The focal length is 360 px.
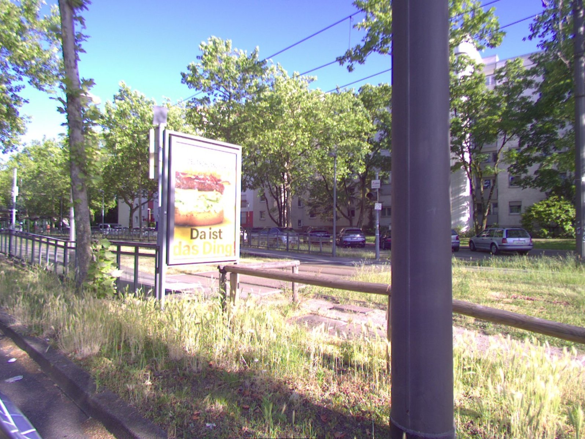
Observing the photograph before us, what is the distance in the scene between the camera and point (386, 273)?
34.5 ft

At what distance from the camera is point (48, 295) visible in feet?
23.4

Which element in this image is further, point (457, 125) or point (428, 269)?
point (428, 269)

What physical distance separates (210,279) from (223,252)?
3.78 metres

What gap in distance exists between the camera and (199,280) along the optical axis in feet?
31.1

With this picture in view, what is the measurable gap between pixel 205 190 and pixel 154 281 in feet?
14.1

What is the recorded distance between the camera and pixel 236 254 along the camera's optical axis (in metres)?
6.21

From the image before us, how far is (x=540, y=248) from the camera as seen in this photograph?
23.0 m

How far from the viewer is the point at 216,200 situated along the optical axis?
5.90 metres

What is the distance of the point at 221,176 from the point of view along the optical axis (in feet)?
19.7

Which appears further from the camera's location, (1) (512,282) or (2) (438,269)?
(2) (438,269)

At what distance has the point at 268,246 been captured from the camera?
19.5 meters

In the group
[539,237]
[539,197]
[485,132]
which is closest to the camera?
[485,132]

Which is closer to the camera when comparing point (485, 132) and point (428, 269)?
point (428, 269)

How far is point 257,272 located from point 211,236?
17.8 ft

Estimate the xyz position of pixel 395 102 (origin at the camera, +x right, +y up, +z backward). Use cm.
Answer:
(58, 64, -207)

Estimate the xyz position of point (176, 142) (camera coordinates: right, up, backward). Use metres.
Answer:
(-1.74, 1.12, -5.44)

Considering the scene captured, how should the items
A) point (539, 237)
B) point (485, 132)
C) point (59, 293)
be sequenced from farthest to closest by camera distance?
point (539, 237) > point (485, 132) > point (59, 293)

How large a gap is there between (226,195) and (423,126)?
4505mm

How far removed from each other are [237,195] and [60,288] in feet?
14.8

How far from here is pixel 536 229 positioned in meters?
37.0

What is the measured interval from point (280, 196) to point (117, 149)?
21072 millimetres

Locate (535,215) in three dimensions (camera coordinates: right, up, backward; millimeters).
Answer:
(21639, 365, -32789)
